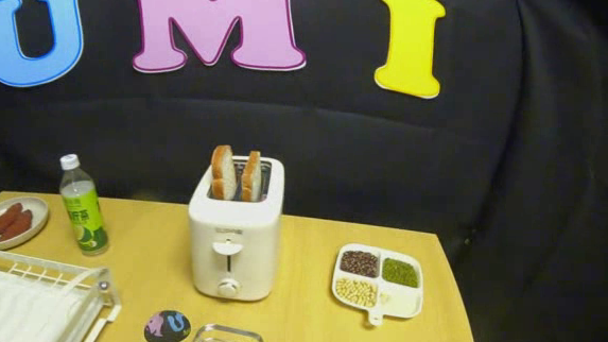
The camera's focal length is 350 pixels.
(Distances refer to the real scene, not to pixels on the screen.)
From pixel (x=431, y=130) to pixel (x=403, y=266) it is 36.8 cm.
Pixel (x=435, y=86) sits 71.4 cm from the camera.
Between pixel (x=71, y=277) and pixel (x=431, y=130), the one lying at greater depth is pixel (x=431, y=130).
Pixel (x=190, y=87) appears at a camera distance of 66.8 cm.
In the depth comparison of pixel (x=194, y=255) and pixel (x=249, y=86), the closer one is pixel (x=194, y=255).
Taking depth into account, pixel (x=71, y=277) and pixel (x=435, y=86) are 83.1 cm apart.
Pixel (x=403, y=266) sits 55.8 cm from the camera.
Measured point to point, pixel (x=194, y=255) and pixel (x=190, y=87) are 40.8 cm apart.
